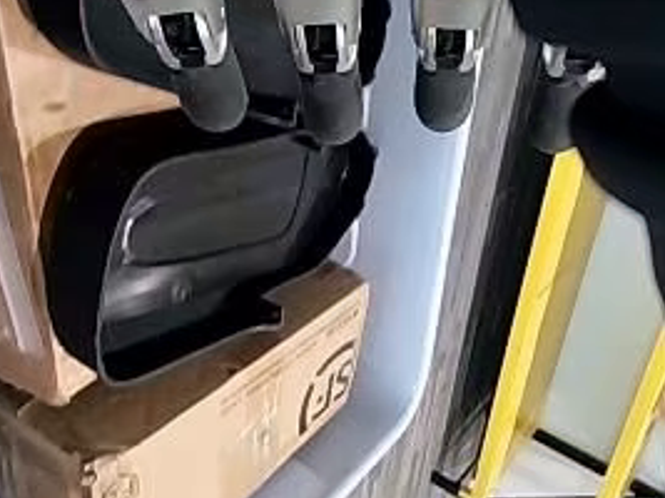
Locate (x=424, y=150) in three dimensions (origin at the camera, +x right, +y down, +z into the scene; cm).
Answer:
(6.4, -6.7, 53.7)

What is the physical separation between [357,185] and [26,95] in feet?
0.823

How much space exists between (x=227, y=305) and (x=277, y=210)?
64mm

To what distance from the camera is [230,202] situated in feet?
1.380

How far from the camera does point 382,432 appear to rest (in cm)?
61.2

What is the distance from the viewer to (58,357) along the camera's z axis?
38.2 cm

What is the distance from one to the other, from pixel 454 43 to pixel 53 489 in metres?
0.364

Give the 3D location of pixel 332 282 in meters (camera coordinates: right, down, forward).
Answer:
(0.000, 0.024, 0.544)

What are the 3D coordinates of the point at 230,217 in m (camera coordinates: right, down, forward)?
(-0.055, -0.016, 0.426)

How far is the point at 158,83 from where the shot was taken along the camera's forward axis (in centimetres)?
35.8

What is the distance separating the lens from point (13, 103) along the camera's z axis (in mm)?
325

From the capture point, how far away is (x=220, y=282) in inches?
17.40

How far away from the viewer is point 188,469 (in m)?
0.458

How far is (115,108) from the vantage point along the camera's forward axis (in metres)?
0.361

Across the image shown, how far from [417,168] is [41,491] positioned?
31.1 centimetres

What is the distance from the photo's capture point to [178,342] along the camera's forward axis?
1.365 feet
